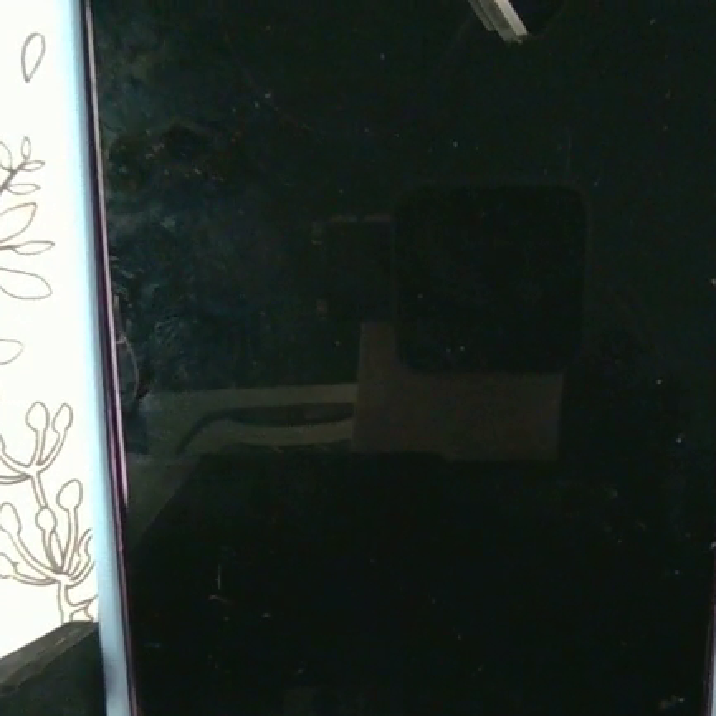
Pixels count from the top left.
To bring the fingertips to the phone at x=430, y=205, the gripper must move 4 mm left, 56 mm up and 15 mm forward.
